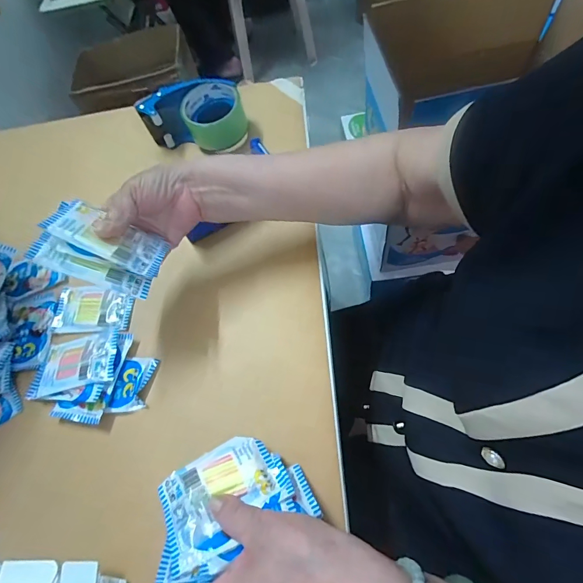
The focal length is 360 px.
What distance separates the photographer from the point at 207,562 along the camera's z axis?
0.908 ft

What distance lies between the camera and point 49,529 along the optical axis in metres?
0.346

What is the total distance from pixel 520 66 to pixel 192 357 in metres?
0.780

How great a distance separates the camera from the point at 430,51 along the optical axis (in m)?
0.653

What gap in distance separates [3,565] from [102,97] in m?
1.275

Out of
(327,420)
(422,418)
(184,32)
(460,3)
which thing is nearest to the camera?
(422,418)

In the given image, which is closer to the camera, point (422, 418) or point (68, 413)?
point (422, 418)

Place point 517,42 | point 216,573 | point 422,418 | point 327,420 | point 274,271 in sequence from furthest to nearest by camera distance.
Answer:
point 517,42 → point 274,271 → point 327,420 → point 422,418 → point 216,573

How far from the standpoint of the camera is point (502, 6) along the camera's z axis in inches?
22.84

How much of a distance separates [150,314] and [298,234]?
21.4 cm

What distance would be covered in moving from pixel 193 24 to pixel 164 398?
193.7 centimetres

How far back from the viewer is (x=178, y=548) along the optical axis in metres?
0.288

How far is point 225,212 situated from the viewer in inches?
15.42

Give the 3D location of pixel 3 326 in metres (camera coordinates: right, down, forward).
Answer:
(-0.360, 0.044, 0.450)

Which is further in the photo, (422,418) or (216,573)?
(422,418)

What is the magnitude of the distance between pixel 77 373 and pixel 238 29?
5.511ft

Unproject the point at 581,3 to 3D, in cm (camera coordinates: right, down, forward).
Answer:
(46.5, -46.2, 57.7)

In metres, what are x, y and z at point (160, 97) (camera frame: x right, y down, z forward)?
(-0.198, -0.294, 0.544)

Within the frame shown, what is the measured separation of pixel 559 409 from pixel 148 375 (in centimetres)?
37.9

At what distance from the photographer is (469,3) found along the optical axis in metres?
0.570

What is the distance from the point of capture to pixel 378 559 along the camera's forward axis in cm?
25.6

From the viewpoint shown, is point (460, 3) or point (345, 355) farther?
point (460, 3)

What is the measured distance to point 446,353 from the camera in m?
0.350
